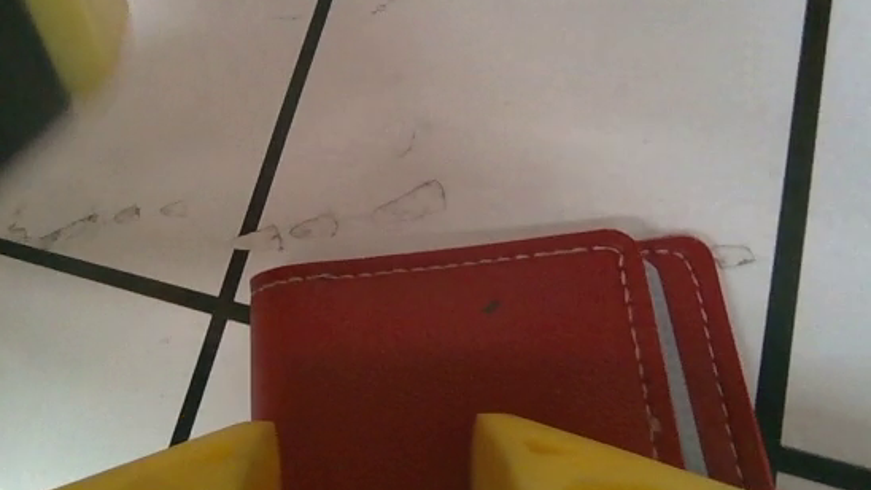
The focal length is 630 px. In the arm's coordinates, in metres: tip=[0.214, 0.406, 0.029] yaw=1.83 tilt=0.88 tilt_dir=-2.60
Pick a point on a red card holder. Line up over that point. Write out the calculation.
Red card holder: pixel (382, 353)
Where the gripper would land: (390, 453)
Gap right in the image ~ 0.000 m
Gap up in the image ~ 0.016 m
Image right, in the arm's axes = (cos(yaw), sin(yaw)) = (cos(1.83), sin(1.83)) = (-0.256, 0.967)
Image up, in the arm's axes = (-sin(yaw), cos(yaw)) = (-0.967, -0.256)
Move = gap right * image right + gap up * image up = 0.000 * (-0.256, 0.967) + 0.016 * (-0.967, -0.256) = (-0.015, -0.004) m
Goal = tip + move = (0.214, 0.406) + (-0.015, -0.004) = (0.199, 0.402) m
Length of the move = sqrt((-0.015)**2 + (-0.004)**2) = 0.016 m
Lined up before the move (within 0.02 m)? 0.016 < 0.02, so yes
